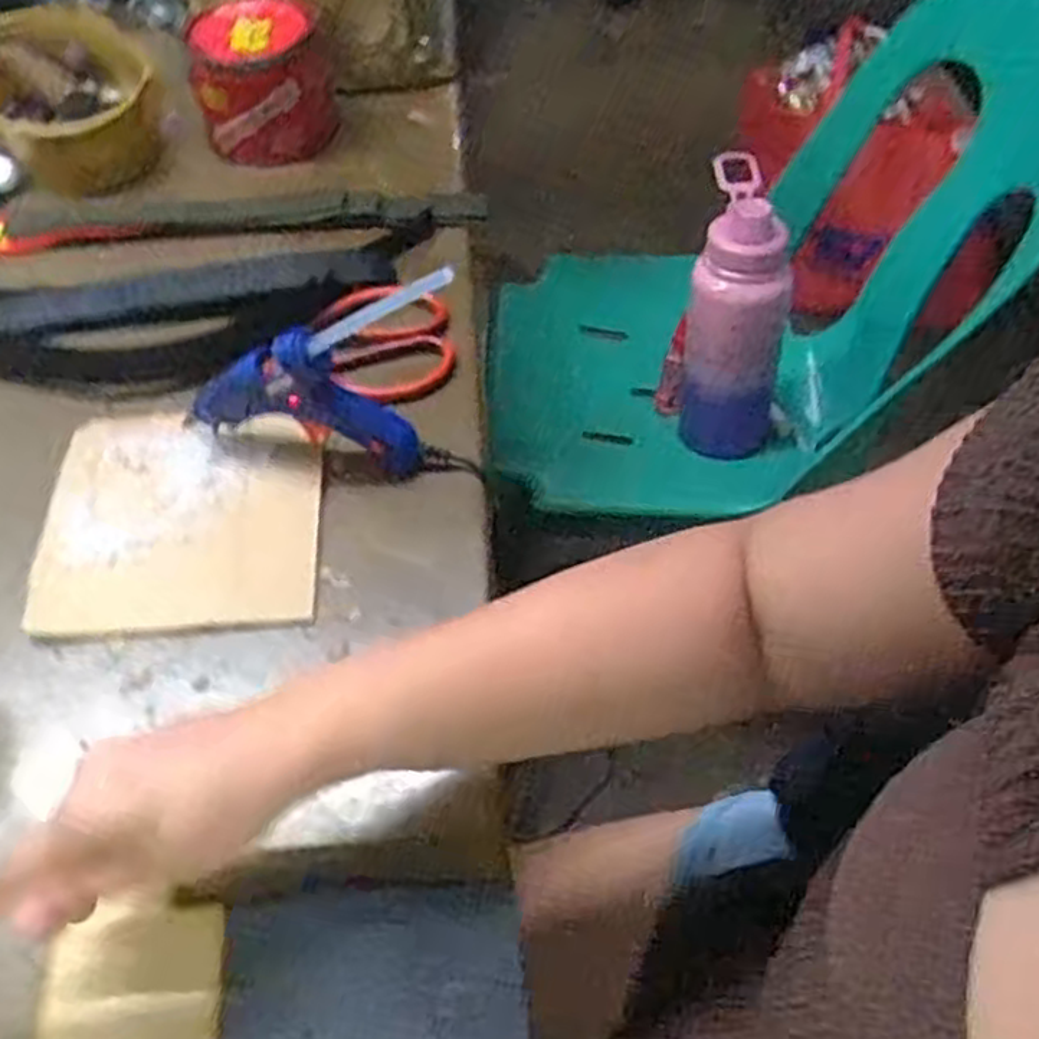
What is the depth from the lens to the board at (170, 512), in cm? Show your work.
Edge pixels: (43, 526), (320, 526)
Real size across the line of sight ≈ 16.3 cm
Size in pixels = 320 − 43 = 277 px
Focal length ≈ 990 px
Depth = focal length × real size ÷ size in pixels = 990 × 16.3 ÷ 277 = 58.3 cm
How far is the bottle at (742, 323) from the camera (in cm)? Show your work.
Edge pixels: (756, 161), (710, 458)
Real size across the line of sight ≈ 28.3 cm
Size in pixels = √((756 − 710)² + (458 − 161)²) = 301 px
Depth = focal length × real size ÷ size in pixels = 990 × 28.3 ÷ 301 = 93.1 cm
